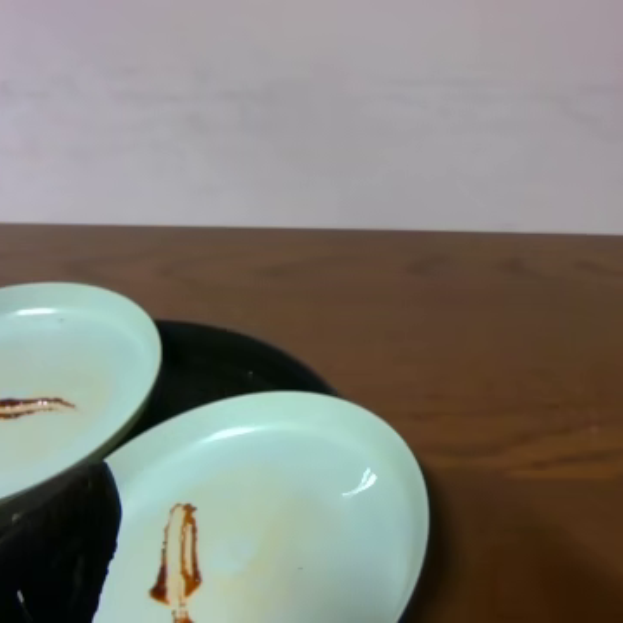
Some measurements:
(1) to reach the plate at (272,483) do the jaws go right? Write 1 for yes and 0 for no.
Solution: 0
(2) What forward distance along the gripper's pointing direction separates the fingertips from the plate at (272,483) (centimetres)?
Solution: 15.0
